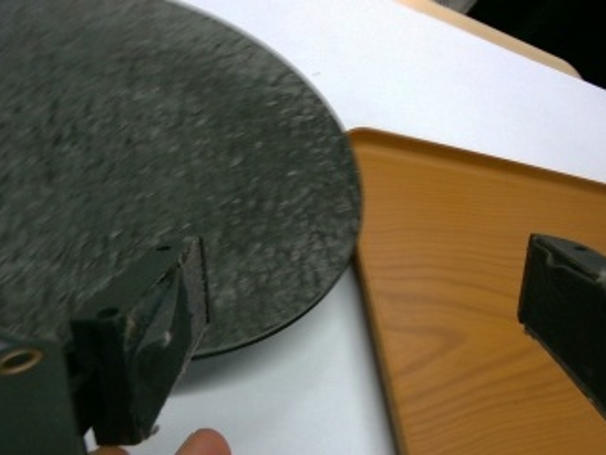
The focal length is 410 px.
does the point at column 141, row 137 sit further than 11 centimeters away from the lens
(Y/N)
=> Y
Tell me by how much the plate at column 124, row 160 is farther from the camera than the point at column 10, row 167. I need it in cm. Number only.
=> 2.6
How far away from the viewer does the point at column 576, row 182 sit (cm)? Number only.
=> 38.0
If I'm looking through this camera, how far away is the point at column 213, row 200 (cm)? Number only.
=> 20.2
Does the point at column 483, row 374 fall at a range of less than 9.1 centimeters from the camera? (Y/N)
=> N
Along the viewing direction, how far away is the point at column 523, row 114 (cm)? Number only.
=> 42.4
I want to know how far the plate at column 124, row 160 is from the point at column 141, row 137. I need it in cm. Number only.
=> 1.6
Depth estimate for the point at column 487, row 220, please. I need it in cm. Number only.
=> 29.1
